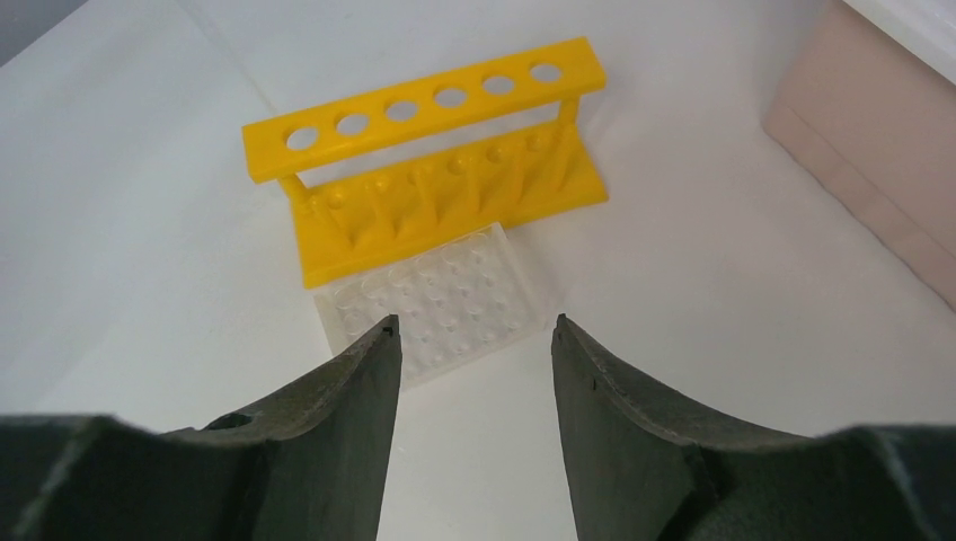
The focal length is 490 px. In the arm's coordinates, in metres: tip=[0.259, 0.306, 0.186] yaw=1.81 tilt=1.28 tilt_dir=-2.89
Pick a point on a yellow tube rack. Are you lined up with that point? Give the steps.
Yellow tube rack: pixel (380, 214)
Going straight down, the gripper lands at: (489, 401)
Error right in the picture ≈ -0.078 m
Error up in the picture ≈ 0.131 m
Picture right, in the arm's axes = (cos(yaw), sin(yaw)) = (cos(1.81), sin(1.81)) = (-0.237, 0.972)
Picture up, in the arm's axes = (-sin(yaw), cos(yaw)) = (-0.972, -0.237)
Move = error right × picture right + error up × picture up = -0.078 × (-0.237, 0.972) + 0.131 × (-0.972, -0.237) = (-0.109, -0.107) m
New position = tip + move = (0.259, 0.306) + (-0.109, -0.107) = (0.150, 0.199) m
Distance to move = √((-0.109)² + (-0.107)²) = 0.153 m
Lined up (within 0.02 m)? 0.153 ≥ 0.02, so no
